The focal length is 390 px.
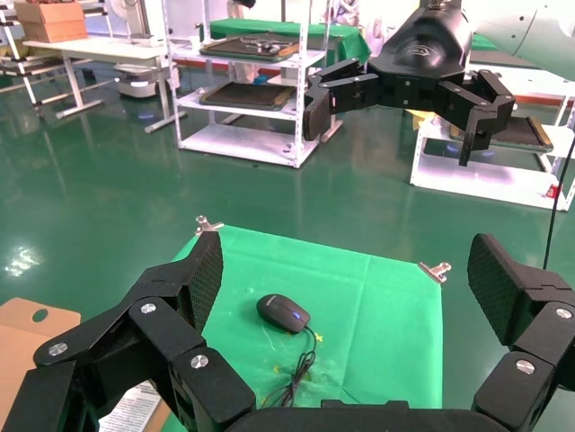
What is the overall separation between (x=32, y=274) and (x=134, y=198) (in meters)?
0.688

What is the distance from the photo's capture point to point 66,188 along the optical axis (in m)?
2.476

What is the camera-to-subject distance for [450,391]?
134.2 cm

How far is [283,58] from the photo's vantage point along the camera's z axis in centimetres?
227.8

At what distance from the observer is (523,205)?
2303 mm

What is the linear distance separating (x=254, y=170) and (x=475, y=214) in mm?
1442

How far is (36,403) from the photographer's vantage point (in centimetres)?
8.1

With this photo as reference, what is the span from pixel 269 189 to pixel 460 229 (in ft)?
3.815

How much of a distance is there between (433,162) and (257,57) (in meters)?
1.386

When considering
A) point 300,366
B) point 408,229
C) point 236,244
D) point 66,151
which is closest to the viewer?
point 300,366

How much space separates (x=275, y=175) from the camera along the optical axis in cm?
264.0

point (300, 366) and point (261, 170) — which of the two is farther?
point (261, 170)

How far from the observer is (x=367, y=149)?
2982 mm

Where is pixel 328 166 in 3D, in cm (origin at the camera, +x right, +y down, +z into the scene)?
(29.2, -34.4, 274.5)

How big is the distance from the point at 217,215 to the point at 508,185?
185.3 centimetres

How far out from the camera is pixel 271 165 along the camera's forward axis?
275.7 centimetres

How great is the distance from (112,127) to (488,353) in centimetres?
311.5

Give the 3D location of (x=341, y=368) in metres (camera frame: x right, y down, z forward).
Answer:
(0.092, 0.256, 0.648)

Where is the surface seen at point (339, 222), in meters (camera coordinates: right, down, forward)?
(0.291, 0.038, 2.170)

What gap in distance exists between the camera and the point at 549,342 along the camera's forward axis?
0.282ft

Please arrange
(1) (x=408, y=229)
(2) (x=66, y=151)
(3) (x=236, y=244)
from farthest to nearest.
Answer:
(2) (x=66, y=151)
(1) (x=408, y=229)
(3) (x=236, y=244)

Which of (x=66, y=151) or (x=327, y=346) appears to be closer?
(x=327, y=346)

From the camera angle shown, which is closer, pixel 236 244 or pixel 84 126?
pixel 236 244
